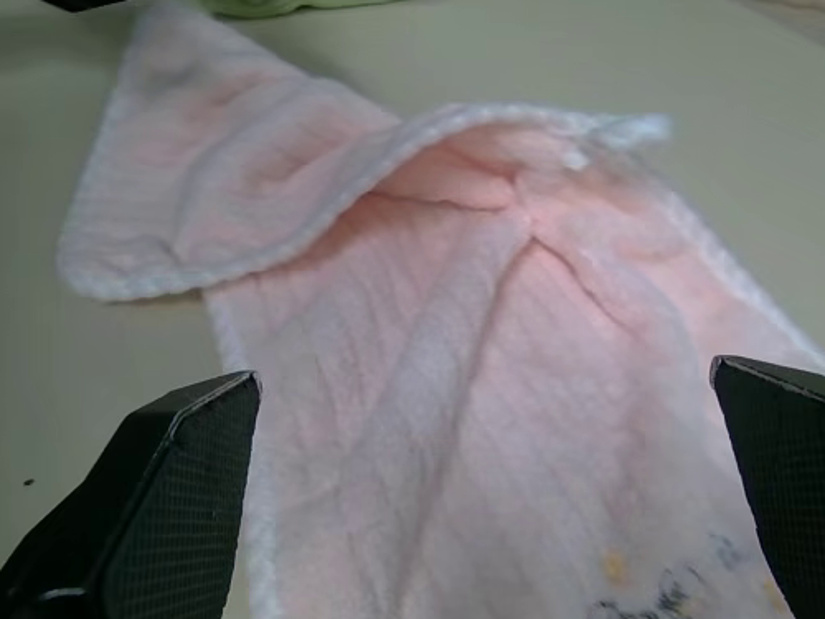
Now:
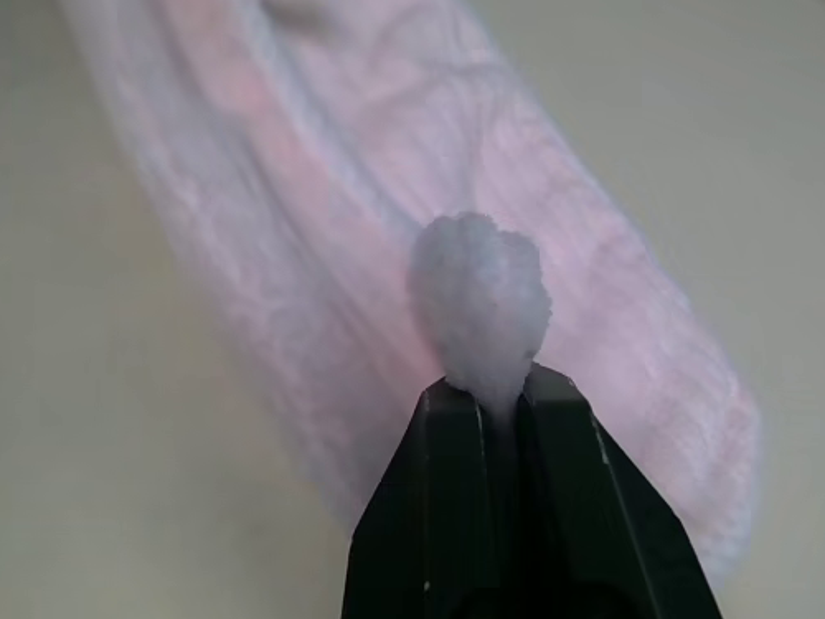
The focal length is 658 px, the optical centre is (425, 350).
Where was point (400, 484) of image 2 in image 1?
on the gripper
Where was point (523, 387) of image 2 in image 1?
on the gripper
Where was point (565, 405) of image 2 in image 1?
on the gripper
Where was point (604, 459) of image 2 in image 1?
on the gripper
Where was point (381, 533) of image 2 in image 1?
on the gripper
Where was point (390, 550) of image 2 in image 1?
on the gripper
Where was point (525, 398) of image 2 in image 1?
on the gripper
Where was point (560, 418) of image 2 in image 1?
on the gripper
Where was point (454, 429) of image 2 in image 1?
on the gripper
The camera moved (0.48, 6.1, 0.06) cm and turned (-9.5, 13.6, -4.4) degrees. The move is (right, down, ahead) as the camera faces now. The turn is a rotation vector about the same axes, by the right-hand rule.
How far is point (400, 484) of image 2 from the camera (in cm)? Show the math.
Same point in image 1: it moves with the camera, so can't triangulate
Estimated depth: about 6.9 cm
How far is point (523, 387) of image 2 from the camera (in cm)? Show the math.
Same point in image 1: it moves with the camera, so can't triangulate
Estimated depth: about 7.8 cm
